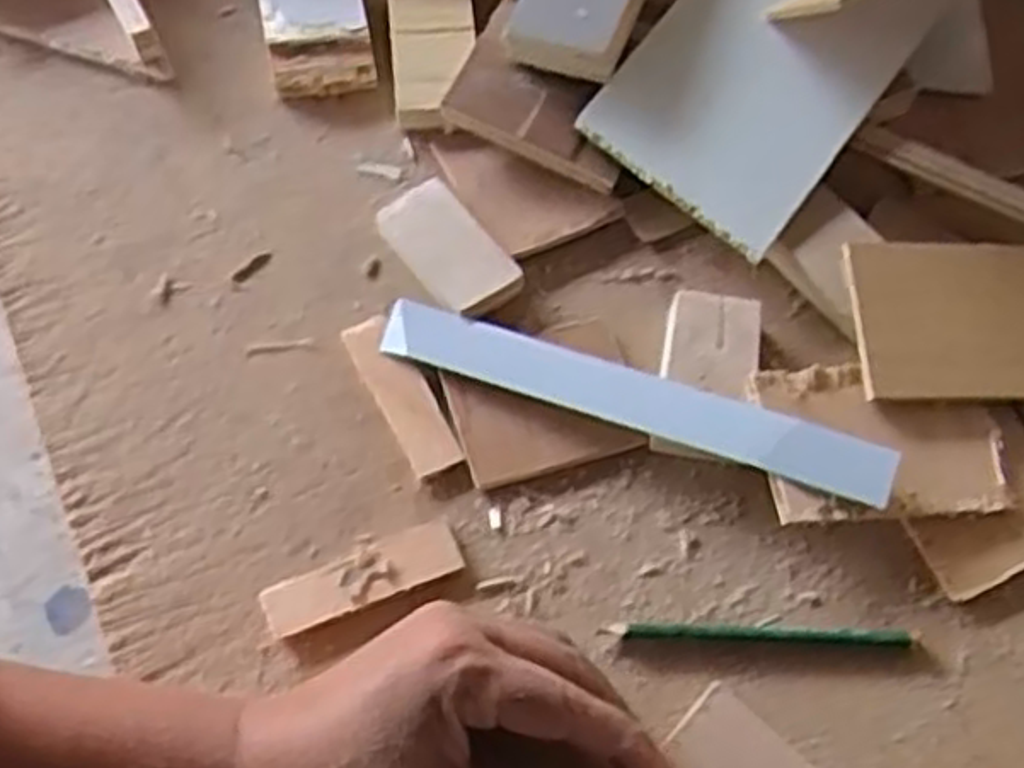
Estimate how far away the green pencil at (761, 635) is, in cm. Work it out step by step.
Edge pixels: (609, 629), (915, 639)
Real size across the line of sight ~ 11.6 cm
Apparent size = sqrt((915 - 609)**2 + (639 - 629)**2) = 306 px
Focal length ~ 1120 px
Distance from the camera = focal length * real size / apparent size = 1120 * 11.6 / 306 = 42.5 cm
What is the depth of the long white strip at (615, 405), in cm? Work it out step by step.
Edge pixels: (386, 321), (895, 483)
Real size across the line of sight ~ 21.2 cm
Apparent size = sqrt((895 - 386)**2 + (483 - 321)**2) = 534 px
Distance from the camera = focal length * real size / apparent size = 1120 * 21.2 / 534 = 44.5 cm
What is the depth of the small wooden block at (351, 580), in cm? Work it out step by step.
Edge pixels: (264, 617), (457, 540)
Real size across the line of sight ~ 7.9 cm
Apparent size = sqrt((457 - 264)**2 + (617 - 540)**2) = 208 px
Distance from the camera = focal length * real size / apparent size = 1120 * 7.9 / 208 = 42.5 cm
